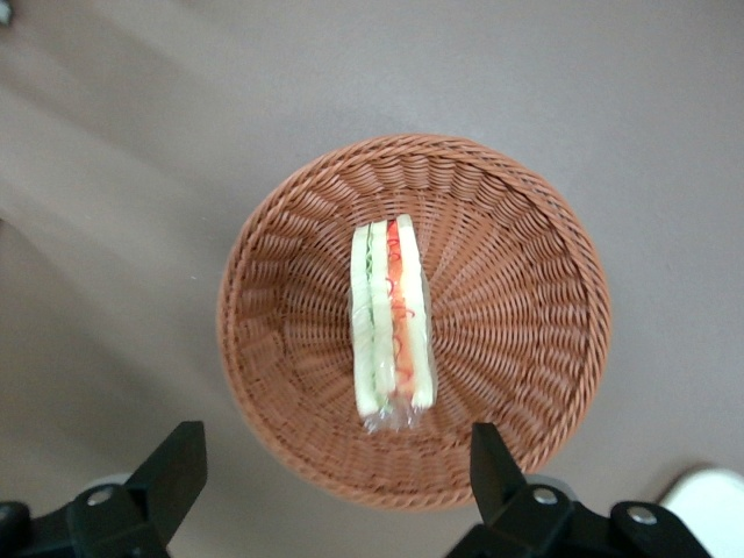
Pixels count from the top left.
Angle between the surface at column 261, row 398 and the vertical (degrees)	33 degrees
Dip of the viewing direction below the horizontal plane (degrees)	80 degrees
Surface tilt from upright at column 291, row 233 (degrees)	28 degrees
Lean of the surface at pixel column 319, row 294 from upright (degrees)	85 degrees
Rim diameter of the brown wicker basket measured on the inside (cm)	27.2 cm
